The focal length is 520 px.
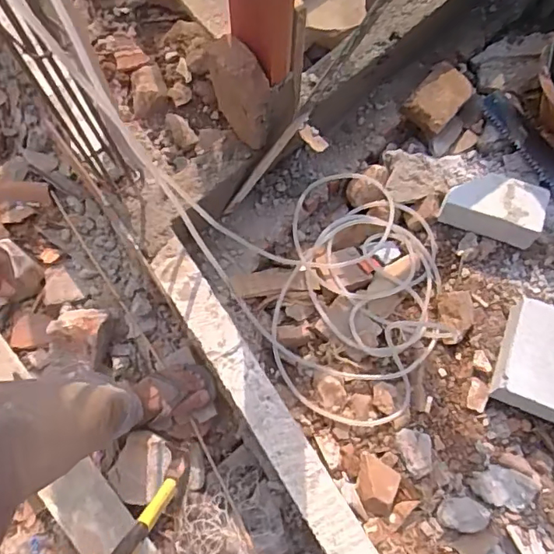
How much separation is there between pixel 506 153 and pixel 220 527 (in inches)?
38.96

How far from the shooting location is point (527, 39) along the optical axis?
3.826ft

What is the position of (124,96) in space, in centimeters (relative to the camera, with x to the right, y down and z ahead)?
(-36.7, -43.2, 125.2)

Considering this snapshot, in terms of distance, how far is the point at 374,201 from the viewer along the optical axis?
1.145 meters

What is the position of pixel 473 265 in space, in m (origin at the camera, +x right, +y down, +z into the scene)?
(0.411, -0.024, 1.091)

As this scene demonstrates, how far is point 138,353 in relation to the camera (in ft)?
3.917

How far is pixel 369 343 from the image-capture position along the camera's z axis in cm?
103.8

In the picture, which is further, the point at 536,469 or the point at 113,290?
the point at 113,290

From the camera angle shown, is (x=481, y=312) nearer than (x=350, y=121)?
Yes

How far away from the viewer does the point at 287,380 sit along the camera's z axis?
3.434ft

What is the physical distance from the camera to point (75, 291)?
4.079 feet

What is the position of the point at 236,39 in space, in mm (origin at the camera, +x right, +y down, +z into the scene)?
(-64, -375, 824)

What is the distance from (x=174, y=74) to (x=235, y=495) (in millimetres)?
962

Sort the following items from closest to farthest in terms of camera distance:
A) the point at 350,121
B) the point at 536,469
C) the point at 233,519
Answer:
1. the point at 536,469
2. the point at 233,519
3. the point at 350,121

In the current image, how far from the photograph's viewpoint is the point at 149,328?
1.216m

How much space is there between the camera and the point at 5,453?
485 millimetres

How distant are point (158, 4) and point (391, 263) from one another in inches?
33.61

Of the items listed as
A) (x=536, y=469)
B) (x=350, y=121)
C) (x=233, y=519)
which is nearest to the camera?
(x=536, y=469)

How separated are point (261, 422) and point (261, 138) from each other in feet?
1.698

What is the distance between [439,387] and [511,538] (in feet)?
0.928

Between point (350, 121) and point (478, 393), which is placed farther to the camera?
point (350, 121)

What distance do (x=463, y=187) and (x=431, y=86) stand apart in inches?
9.69

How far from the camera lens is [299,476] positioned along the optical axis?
2.768 ft
